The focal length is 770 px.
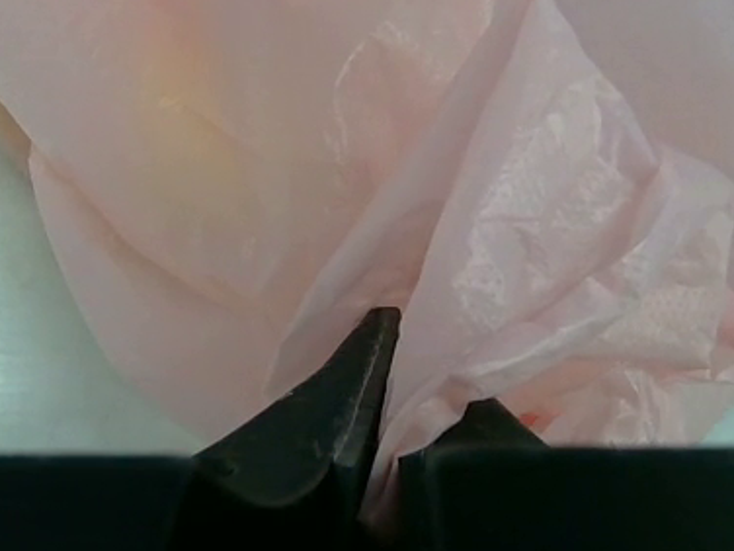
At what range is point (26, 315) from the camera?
263 millimetres

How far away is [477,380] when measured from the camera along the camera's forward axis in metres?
0.100

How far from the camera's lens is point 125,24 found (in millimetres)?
246

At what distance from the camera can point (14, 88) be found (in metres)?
0.242

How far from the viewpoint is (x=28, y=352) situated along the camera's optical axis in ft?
0.858

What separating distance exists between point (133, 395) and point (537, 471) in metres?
0.260

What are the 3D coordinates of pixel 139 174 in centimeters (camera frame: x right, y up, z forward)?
(-7.0, 3.1, 24.2)

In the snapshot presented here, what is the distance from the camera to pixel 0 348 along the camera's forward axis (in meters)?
0.258

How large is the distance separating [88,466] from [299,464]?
44 millimetres

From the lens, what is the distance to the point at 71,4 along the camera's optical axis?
24.6 cm

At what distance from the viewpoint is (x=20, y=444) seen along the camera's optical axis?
256mm

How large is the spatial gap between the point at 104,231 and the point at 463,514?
0.758 feet

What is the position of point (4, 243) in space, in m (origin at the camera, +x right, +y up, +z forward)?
(-0.120, 0.011, 0.263)

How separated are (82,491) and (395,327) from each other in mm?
100

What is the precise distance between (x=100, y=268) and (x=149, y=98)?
5.6 centimetres

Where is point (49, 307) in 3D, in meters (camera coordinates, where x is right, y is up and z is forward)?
(-0.106, -0.011, 0.267)

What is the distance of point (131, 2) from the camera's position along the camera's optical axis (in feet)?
0.808
